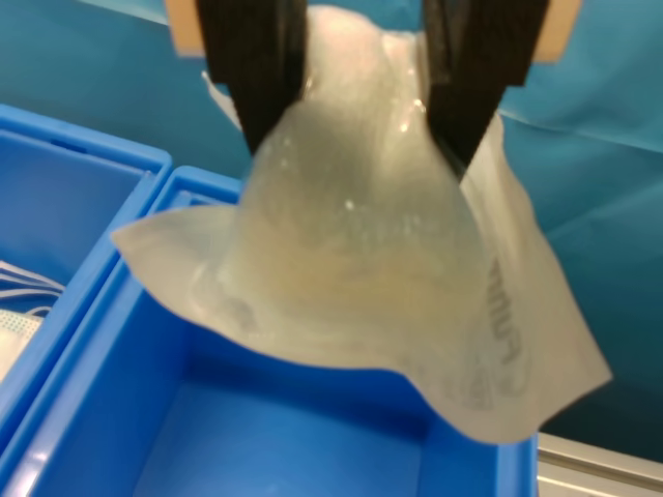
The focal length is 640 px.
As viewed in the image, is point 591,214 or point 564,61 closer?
point 564,61

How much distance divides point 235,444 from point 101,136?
16.1cm

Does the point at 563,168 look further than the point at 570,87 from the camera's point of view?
Yes

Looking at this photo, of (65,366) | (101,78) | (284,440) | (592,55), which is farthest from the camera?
(101,78)

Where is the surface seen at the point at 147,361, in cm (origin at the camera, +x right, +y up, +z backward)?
(-7.5, -4.6, -25.7)

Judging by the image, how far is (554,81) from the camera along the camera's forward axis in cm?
37.1

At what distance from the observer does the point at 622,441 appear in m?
0.588

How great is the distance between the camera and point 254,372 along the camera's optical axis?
33.9 centimetres

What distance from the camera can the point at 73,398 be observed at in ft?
0.640

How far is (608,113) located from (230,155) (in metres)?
0.240

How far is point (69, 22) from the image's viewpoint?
1.272ft

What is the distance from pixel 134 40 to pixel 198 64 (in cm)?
4.0

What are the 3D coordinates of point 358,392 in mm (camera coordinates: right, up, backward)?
(13, -77, -336)

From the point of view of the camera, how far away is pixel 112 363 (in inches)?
8.41

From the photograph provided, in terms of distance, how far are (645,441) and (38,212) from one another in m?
0.540

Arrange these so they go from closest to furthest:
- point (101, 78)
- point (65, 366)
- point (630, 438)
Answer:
point (65, 366) < point (101, 78) < point (630, 438)

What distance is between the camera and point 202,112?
418 millimetres

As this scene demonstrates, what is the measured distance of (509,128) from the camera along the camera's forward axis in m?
0.397

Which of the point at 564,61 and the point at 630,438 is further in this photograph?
the point at 630,438

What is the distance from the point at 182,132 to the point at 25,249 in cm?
14.7

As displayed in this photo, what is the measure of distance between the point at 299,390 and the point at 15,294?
0.155 metres

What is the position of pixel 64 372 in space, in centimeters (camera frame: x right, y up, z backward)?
(-8.2, -3.8, -19.7)

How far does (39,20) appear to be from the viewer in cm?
38.9
